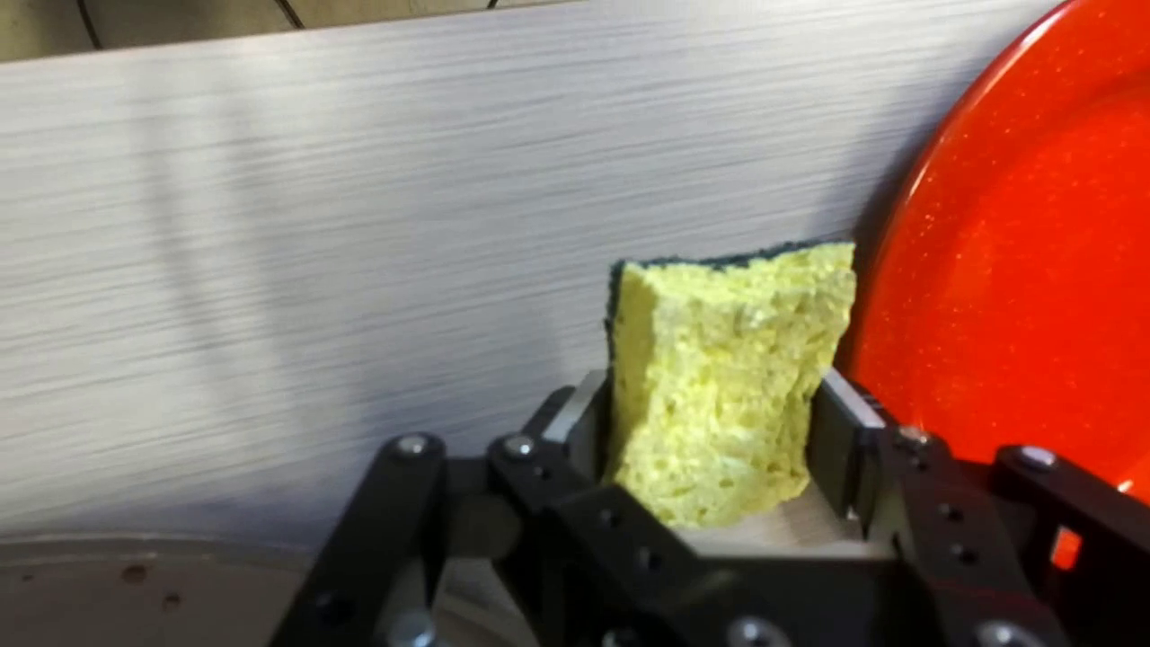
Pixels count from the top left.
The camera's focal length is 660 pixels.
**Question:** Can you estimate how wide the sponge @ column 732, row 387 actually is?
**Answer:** Best guess: 4.6 centimeters.

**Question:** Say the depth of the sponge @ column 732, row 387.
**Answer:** Roughly 14.1 centimeters from the viewpoint.

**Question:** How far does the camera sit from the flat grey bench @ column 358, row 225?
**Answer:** Estimated at 18.0 centimeters.

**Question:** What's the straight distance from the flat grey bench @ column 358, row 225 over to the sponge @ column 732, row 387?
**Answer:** The distance is about 10.9 centimeters.

